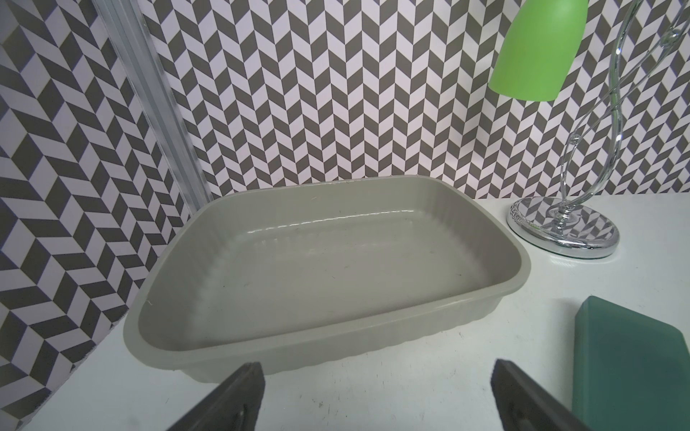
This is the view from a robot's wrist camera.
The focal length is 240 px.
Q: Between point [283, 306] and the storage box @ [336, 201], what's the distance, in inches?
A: ~7.6in
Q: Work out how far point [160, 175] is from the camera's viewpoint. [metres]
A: ~0.371m
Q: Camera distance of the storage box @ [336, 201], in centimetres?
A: ~40.4cm
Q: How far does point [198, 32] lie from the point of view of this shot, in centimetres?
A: ~33.9cm
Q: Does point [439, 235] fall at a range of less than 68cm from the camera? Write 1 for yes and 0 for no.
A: 1
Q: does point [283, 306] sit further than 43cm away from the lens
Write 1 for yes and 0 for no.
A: 0
